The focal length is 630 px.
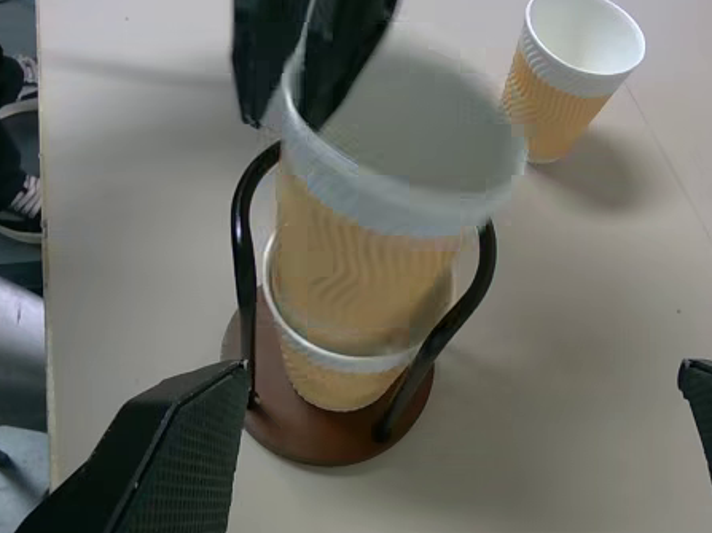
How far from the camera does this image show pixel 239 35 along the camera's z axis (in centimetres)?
17.2

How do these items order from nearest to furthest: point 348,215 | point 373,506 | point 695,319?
point 348,215 < point 373,506 < point 695,319

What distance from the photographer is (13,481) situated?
3.002 feet

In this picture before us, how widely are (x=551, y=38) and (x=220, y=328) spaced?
0.847ft

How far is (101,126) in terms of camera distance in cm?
36.8

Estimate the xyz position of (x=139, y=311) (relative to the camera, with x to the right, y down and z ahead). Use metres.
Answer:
(-0.106, 0.022, 0.316)

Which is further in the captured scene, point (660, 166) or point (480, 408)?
point (660, 166)

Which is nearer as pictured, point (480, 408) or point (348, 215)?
point (348, 215)

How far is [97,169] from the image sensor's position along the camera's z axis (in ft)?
1.161

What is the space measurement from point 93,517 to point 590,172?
1.331ft

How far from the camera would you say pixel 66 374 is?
0.295 m

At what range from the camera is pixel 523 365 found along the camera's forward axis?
33.2 cm

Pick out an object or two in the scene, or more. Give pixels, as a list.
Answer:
- wire cup holder (319,417)

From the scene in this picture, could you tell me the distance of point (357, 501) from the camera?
0.935 ft

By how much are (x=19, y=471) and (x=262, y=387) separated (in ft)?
2.626

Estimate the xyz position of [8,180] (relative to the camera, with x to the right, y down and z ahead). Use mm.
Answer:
(-566, -139, 1073)

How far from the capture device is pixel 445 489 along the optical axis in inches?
11.56

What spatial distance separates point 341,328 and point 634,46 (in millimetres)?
264
